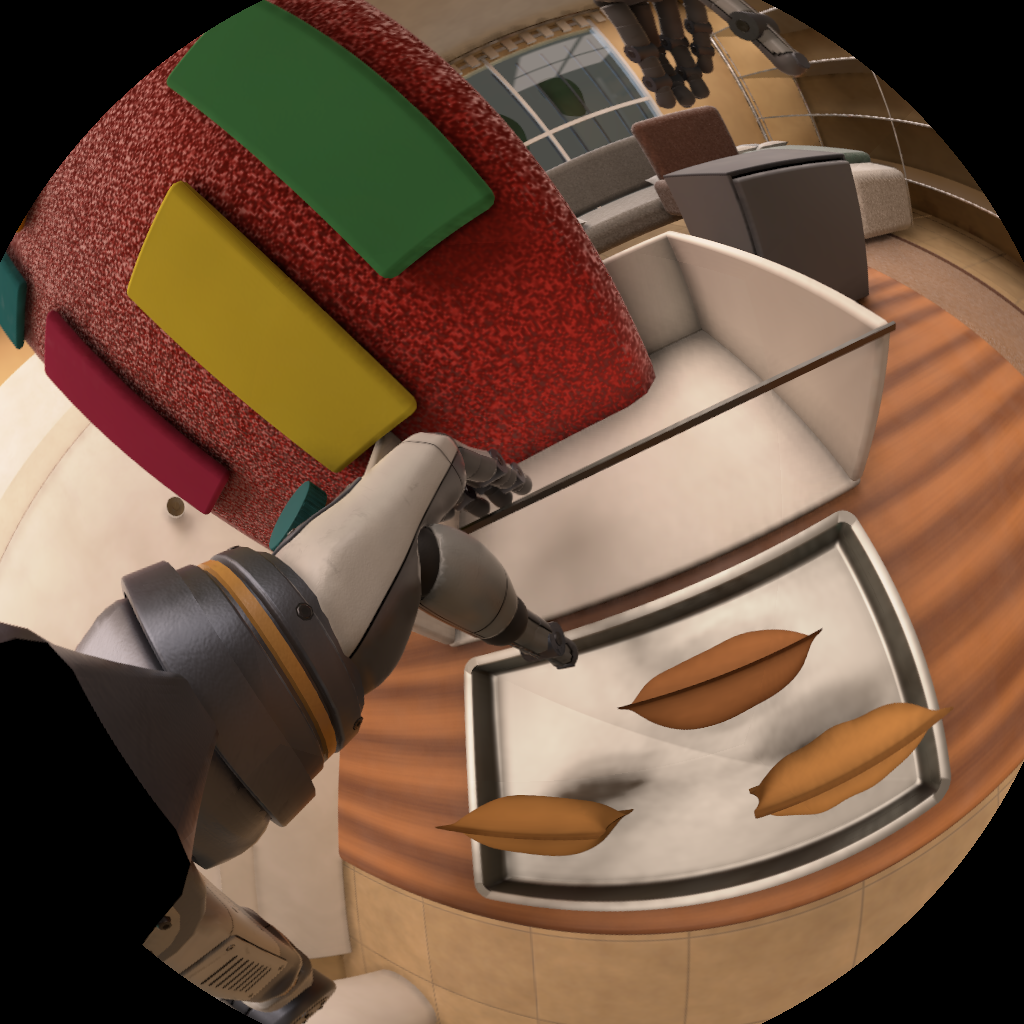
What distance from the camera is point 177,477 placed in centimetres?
29.9

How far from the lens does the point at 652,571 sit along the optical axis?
0.718 feet

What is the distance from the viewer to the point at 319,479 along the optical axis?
0.36 metres

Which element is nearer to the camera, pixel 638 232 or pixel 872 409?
pixel 872 409

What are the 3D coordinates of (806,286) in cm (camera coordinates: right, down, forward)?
(16.2, -12.4, 10.9)

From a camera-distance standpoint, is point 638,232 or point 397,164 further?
point 638,232

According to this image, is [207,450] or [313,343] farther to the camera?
[207,450]

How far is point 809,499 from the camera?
0.17 meters

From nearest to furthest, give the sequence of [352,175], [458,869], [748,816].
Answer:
[748,816] → [352,175] → [458,869]

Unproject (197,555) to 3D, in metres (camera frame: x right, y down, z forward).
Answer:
(-1.342, 0.186, 1.022)

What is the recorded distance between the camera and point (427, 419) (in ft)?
1.04

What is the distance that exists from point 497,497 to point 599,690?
0.14 m

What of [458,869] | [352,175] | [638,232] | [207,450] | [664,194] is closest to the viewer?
[352,175]

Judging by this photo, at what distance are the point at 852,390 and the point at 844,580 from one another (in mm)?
111

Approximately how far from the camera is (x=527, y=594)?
27.0 centimetres

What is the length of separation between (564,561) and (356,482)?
0.632 ft

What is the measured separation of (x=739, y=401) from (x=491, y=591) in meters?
0.12

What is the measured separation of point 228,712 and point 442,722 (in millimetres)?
265

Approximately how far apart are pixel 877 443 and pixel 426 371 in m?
0.38

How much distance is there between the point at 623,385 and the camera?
30.0cm

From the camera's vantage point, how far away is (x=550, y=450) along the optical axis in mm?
349

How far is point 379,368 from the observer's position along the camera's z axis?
254mm

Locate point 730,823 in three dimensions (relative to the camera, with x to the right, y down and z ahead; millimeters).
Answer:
(118, 169, 103)
